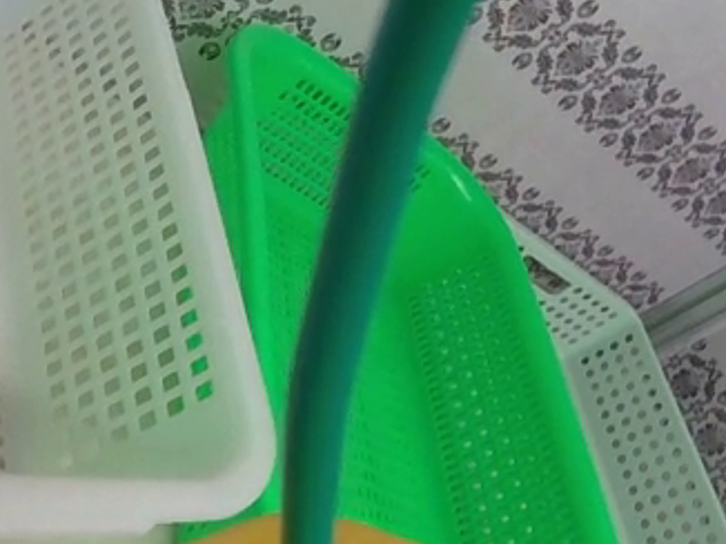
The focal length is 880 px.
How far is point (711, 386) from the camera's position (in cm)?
85.7

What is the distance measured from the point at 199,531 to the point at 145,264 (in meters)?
0.12

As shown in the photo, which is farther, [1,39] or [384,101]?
[1,39]

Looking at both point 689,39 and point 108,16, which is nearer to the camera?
point 108,16

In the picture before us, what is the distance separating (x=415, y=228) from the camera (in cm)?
65.1

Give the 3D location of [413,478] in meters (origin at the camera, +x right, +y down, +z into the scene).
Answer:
(0.030, 0.127, 0.551)

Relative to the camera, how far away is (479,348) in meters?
0.59

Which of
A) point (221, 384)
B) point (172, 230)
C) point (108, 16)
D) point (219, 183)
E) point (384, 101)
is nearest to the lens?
point (384, 101)

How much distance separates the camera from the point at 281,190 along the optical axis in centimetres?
60.0

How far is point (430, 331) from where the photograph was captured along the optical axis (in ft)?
2.04

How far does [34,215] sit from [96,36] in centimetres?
9.5

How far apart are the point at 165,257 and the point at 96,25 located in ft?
0.48

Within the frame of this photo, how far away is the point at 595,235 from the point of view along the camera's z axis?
0.79 meters

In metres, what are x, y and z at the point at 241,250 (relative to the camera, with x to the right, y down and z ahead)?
(-0.055, -0.010, 0.392)

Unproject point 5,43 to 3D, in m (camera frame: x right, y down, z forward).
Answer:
(-0.192, -0.122, 0.453)

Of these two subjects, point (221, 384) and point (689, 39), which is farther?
point (689, 39)

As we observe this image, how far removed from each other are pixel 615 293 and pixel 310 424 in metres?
0.84

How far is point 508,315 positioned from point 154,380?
314 millimetres

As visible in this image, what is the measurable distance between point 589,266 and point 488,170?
0.18 metres

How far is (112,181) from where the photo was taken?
386 mm

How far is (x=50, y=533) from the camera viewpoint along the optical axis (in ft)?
0.76

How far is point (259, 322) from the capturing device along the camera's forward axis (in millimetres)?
358

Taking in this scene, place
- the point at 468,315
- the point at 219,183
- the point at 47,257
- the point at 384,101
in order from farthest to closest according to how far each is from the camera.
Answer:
the point at 468,315 → the point at 219,183 → the point at 47,257 → the point at 384,101
